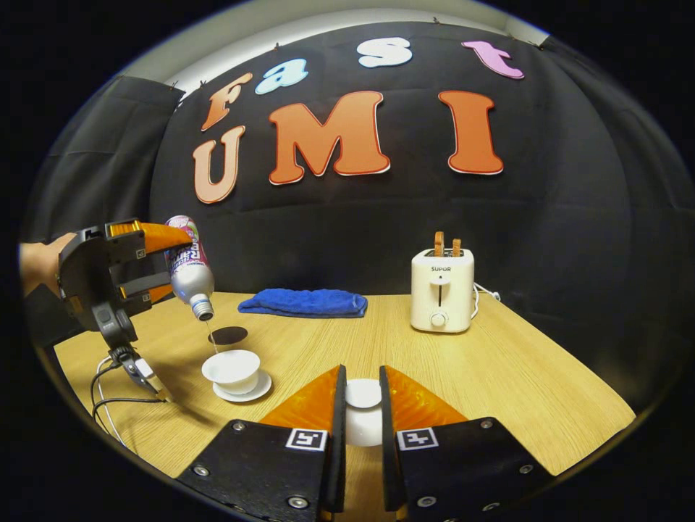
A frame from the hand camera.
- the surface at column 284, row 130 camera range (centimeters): 62.7
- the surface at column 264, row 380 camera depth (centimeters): 26.6
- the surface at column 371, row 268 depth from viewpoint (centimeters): 66.8
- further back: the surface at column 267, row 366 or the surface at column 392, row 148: surface at column 392, row 148
